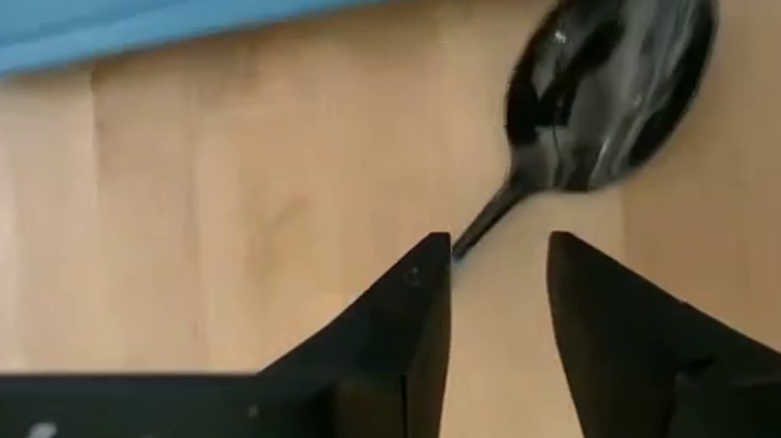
how far left right up down to get on the spoon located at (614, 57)
Report lengths in millimetres. -> right 30, up 32
How far ahead of the fingertips is the spoon, measured along the gripper's pointing direction? Report lengths in millimetres. Number only. -> 49
